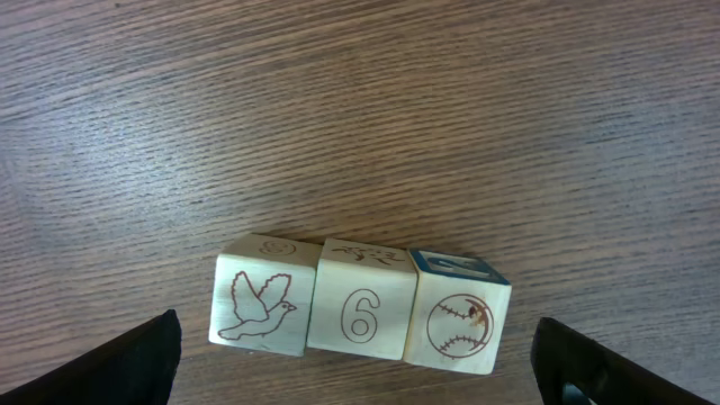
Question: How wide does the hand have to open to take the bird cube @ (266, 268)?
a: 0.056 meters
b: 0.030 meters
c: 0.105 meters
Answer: b: 0.030 meters

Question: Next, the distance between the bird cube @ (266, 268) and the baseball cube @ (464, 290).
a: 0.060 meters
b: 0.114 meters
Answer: a: 0.060 meters

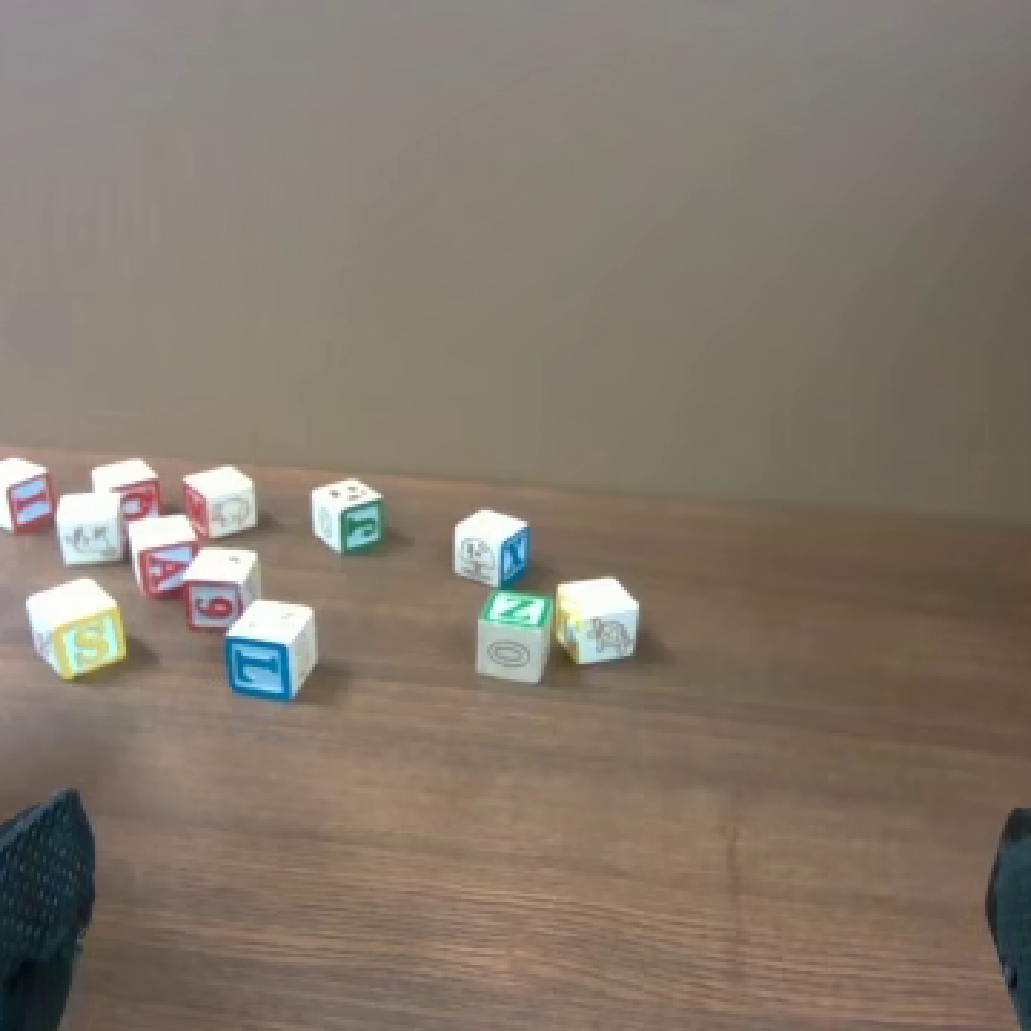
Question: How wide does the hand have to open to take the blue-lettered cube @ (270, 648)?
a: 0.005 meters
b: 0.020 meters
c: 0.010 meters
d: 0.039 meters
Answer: d: 0.039 meters

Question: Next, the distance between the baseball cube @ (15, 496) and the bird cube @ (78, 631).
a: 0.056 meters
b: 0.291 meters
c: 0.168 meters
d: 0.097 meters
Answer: c: 0.168 meters

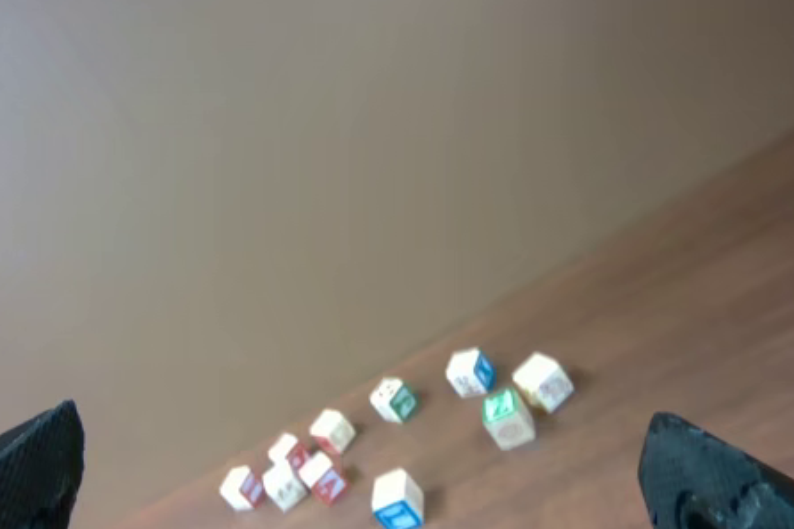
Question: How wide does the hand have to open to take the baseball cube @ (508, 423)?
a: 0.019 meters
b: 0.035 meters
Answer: b: 0.035 meters

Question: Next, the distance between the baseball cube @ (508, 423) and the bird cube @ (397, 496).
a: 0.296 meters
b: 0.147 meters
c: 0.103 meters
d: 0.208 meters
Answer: c: 0.103 meters

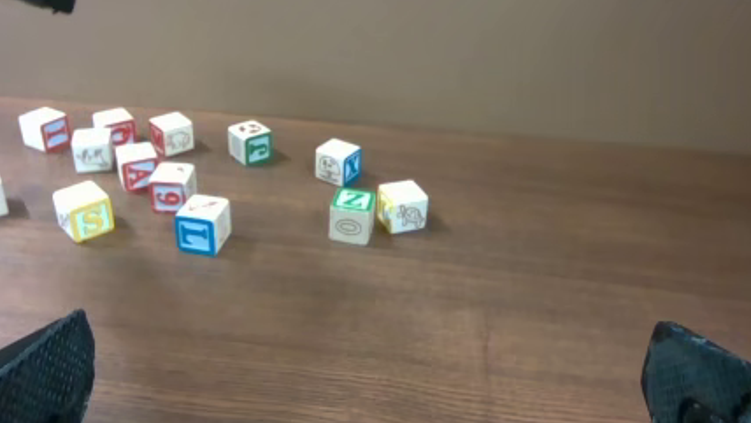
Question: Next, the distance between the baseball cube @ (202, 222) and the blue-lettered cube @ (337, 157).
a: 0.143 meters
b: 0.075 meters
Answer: a: 0.143 meters

